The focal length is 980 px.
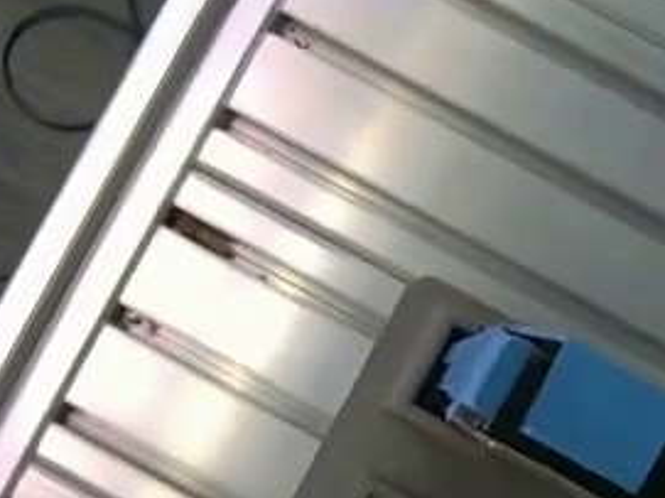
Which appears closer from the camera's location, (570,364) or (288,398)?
(570,364)

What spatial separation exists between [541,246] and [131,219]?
0.147 metres

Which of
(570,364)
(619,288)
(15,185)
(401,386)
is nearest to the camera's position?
(570,364)

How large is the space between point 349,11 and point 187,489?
182mm

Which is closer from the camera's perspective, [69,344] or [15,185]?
[69,344]

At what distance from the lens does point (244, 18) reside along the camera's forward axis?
0.362 meters

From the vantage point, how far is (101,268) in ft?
1.158

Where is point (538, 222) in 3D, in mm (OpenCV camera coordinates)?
(74, -9, 349)

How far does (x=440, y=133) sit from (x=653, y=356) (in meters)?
0.111

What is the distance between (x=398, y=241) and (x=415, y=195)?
0.059 ft

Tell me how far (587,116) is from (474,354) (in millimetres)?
184

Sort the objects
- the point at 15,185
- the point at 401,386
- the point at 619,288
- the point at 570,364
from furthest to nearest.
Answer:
the point at 15,185 > the point at 619,288 > the point at 401,386 > the point at 570,364

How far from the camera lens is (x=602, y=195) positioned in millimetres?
352

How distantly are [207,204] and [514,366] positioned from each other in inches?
7.62

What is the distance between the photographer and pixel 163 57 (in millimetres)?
361

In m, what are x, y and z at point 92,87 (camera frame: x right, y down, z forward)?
(-0.295, -0.198, 1.242)

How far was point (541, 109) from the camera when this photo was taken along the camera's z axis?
35.4 centimetres

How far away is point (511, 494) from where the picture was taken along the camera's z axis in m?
0.327

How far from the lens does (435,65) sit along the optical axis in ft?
1.173

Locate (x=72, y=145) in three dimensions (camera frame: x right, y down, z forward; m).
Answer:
(-0.319, -0.125, 1.234)

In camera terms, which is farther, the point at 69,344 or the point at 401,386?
the point at 69,344

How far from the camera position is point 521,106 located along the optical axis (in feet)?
1.162

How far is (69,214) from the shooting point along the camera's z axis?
1.166 feet
